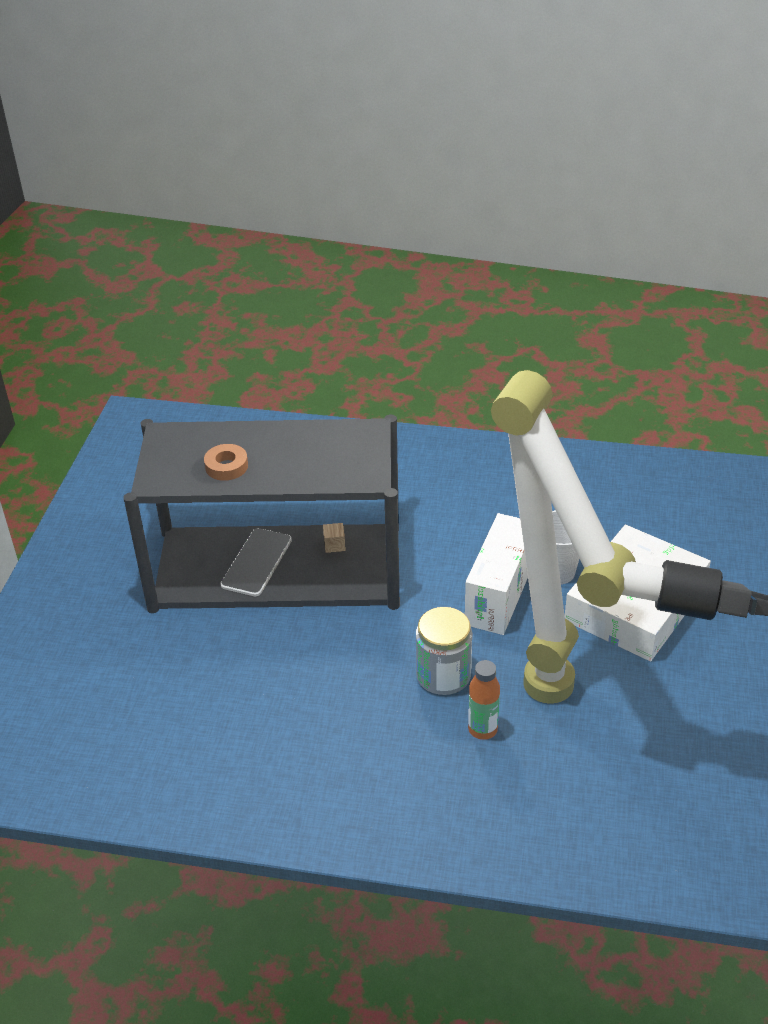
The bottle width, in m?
I'd put it at 0.04 m.
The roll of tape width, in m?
I'd put it at 0.07 m.
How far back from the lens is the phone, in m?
2.18 m.
